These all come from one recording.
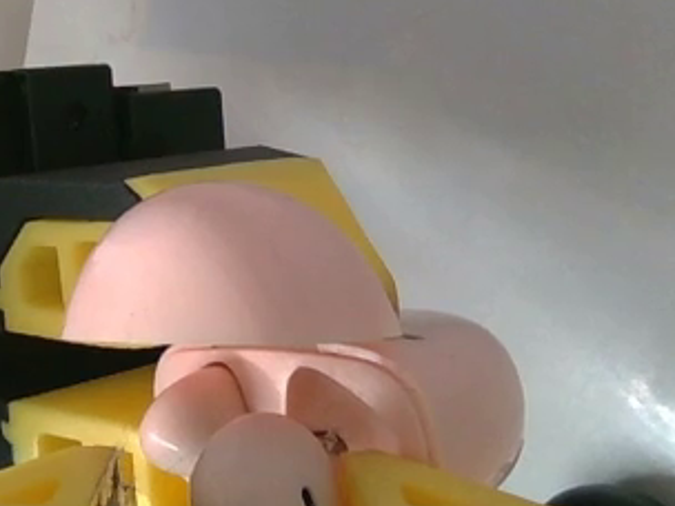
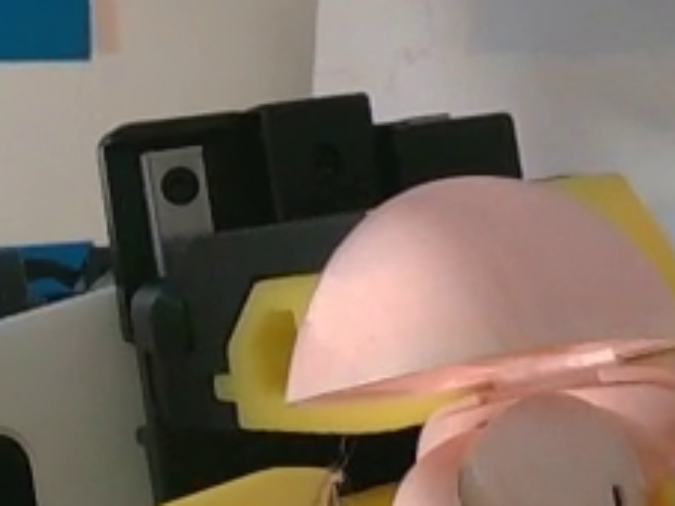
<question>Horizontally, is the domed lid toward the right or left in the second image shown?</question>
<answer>right</answer>
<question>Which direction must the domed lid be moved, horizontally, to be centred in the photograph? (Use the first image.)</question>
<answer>right</answer>
